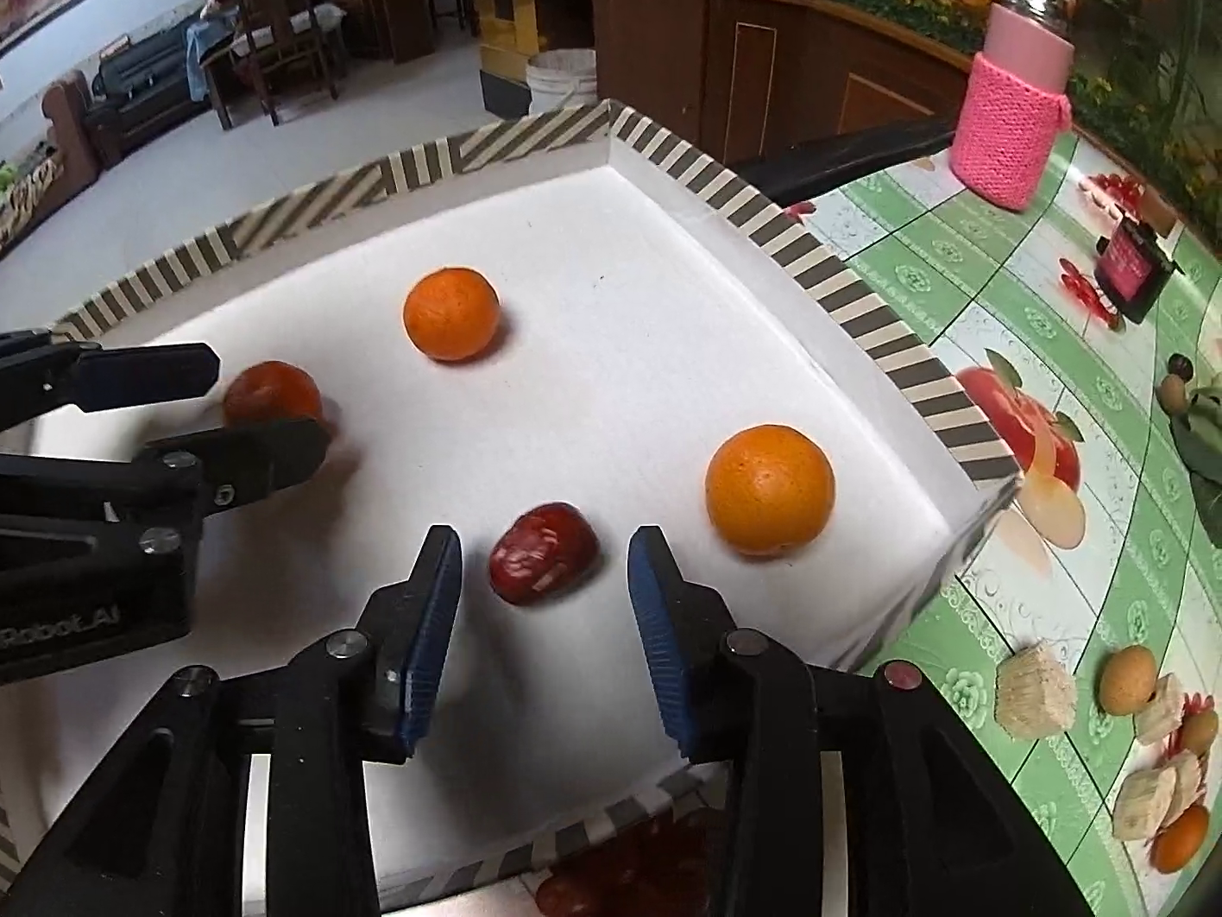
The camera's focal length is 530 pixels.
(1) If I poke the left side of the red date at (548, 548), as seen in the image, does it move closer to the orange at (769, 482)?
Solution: Yes.
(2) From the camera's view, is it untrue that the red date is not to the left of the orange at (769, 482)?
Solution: Yes.
